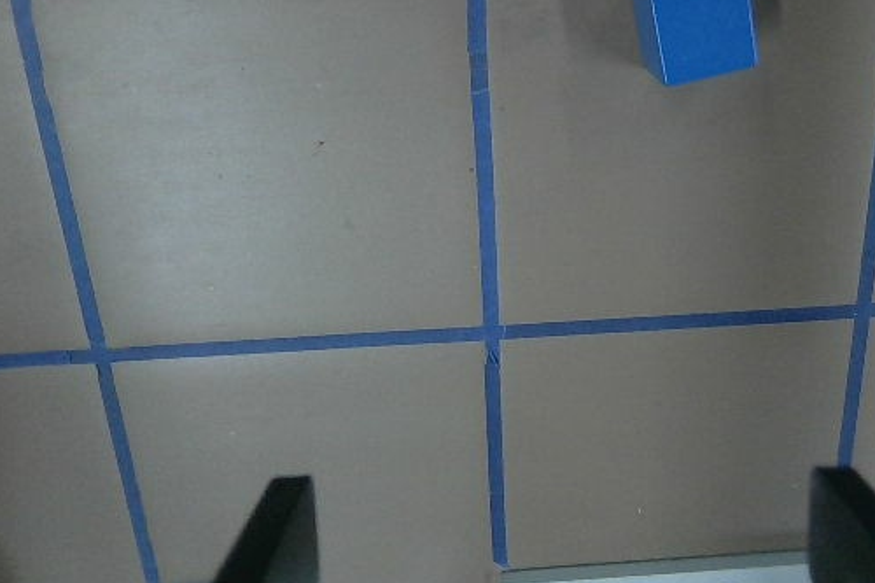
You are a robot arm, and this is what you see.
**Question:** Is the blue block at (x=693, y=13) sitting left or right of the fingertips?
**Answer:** right

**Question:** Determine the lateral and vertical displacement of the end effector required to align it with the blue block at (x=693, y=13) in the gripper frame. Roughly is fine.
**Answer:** right: 8 cm / up: 12 cm

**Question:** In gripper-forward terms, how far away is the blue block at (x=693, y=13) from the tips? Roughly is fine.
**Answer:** around 26 cm

